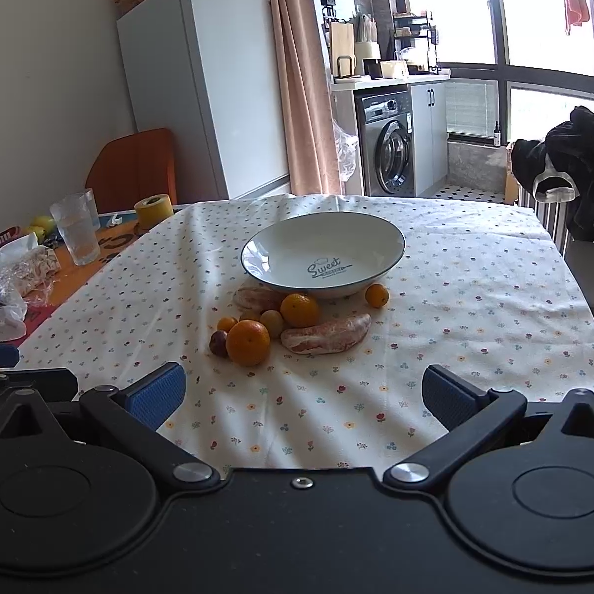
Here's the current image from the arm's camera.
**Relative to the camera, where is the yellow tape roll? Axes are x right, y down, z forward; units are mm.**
(-307, -137, 707)

